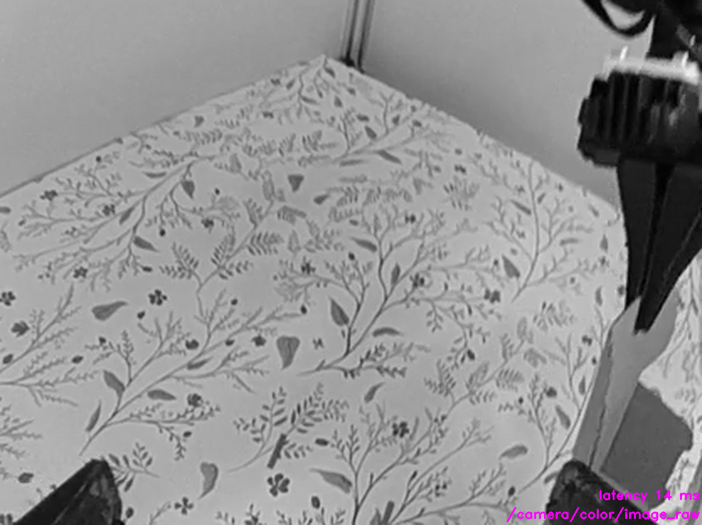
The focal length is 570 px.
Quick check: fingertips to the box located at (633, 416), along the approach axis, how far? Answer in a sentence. The box located at (633, 416) lies ahead of the gripper tips, along the gripper axis, by 0.137 m.
